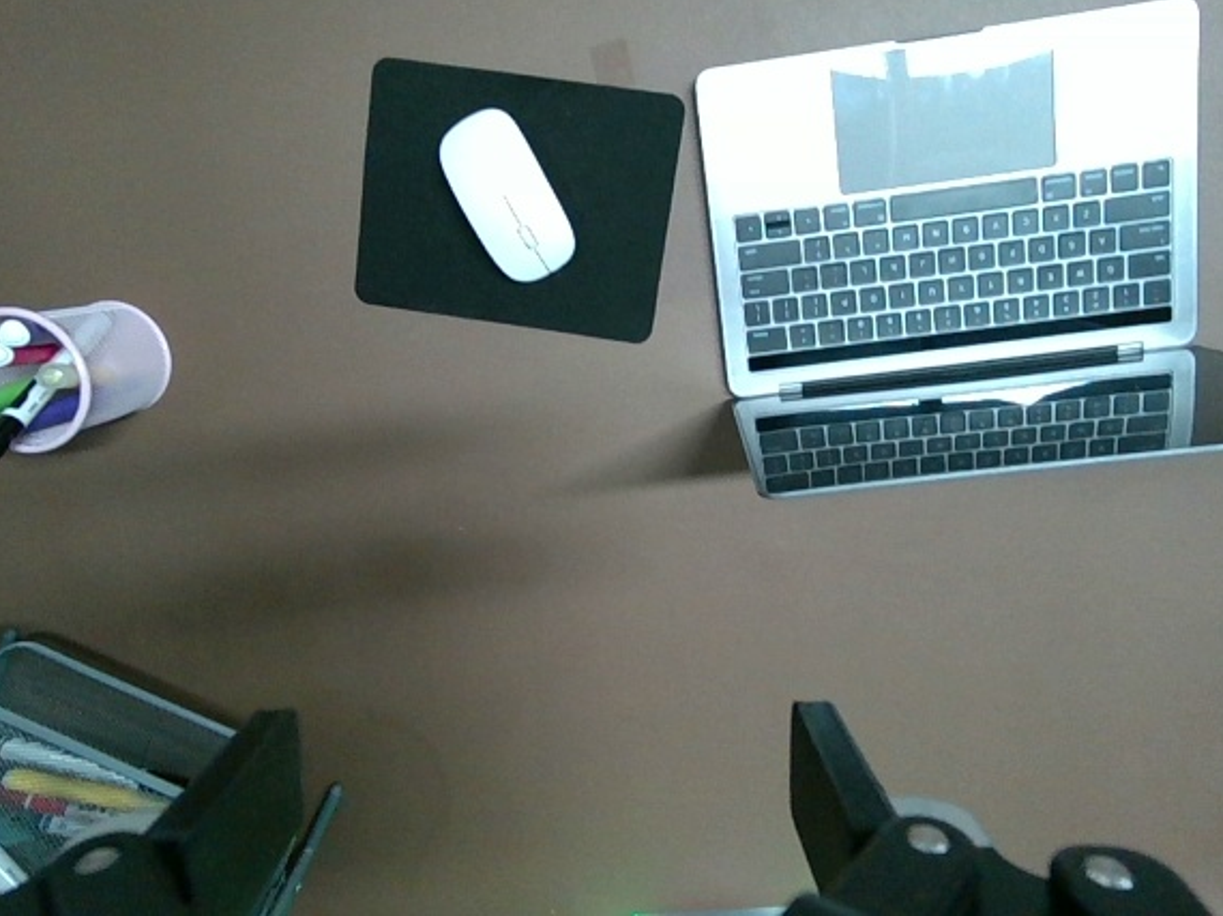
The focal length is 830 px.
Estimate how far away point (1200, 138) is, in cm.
51.2
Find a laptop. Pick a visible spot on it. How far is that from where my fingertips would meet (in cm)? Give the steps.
Where the fingertips would meet: pixel (551, 724), depth ~ 16.4 cm
Laptop: pixel (955, 217), depth ~ 52.7 cm
Forward = object depth - fingertip depth = 52.7 - 16.4 = 36.3 cm
Right of the fingertips ~ 23.5 cm
Down from the fingertips ~ -18.5 cm
Straight-line distance = sqrt(forward**2 + right**2 + down**2) = sqrt(36.3**2 + 23.5**2 + (-18.5)**2) = 47.0 cm
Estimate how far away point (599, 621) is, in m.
0.606
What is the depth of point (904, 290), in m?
0.538
